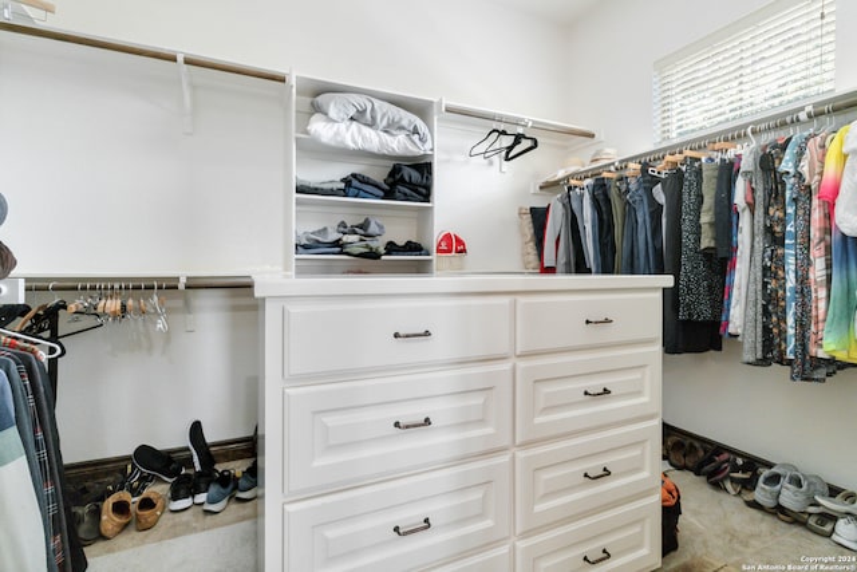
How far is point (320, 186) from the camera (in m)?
2.100
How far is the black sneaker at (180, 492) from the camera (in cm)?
174.3
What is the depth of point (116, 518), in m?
1.557
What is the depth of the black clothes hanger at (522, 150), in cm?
249.6
